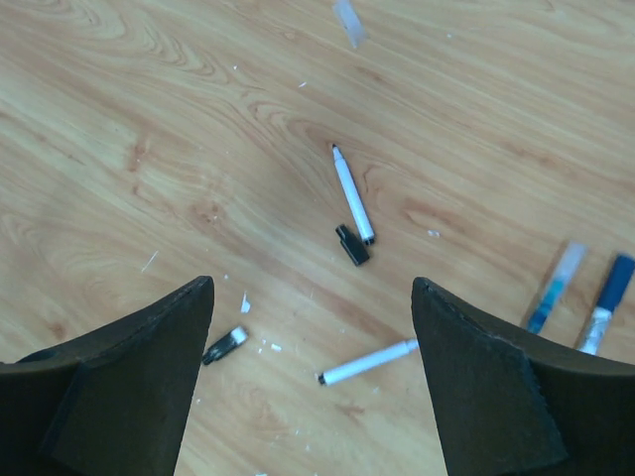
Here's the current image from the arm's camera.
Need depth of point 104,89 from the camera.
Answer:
14.1 inches
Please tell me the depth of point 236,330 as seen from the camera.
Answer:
11.9 inches
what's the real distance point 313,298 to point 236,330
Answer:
2.6 inches
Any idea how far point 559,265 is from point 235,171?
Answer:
10.3 inches
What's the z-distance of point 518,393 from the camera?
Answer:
2.9 inches
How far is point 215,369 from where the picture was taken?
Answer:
12.3 inches
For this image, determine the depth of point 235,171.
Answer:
12.9 inches
